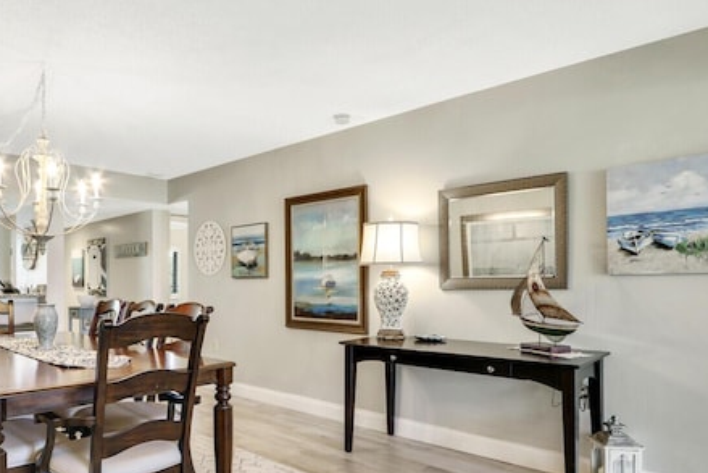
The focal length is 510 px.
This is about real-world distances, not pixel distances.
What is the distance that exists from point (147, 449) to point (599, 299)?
247 centimetres

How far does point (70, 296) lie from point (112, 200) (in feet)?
13.5

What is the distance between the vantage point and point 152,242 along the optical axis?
266 inches

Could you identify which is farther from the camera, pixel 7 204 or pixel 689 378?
pixel 7 204

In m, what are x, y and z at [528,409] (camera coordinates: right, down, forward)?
(1.04, 1.05, 3.15)

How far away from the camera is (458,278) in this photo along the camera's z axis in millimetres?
3485

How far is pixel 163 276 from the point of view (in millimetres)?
6884

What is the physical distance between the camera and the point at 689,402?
269cm

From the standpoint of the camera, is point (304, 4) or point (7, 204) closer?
point (304, 4)

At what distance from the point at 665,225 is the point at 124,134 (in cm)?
379

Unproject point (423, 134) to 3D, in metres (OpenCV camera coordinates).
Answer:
(0.48, -0.72, 3.77)

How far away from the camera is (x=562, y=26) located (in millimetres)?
2632

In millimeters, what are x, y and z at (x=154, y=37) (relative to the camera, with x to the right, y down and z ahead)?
(-1005, -987, 2512)

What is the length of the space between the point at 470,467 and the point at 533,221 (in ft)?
5.01

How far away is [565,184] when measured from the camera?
10.2ft

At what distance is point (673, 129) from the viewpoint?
284 cm

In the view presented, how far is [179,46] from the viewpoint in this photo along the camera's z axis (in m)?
2.62

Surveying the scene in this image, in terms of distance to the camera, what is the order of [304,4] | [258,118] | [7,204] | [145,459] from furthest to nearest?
[7,204] → [258,118] → [304,4] → [145,459]

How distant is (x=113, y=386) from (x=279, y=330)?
286cm

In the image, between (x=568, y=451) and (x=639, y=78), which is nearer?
(x=568, y=451)

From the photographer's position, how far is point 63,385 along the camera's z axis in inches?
66.8

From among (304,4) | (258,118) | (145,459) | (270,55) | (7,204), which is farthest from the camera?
(7,204)

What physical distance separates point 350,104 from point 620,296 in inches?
80.2
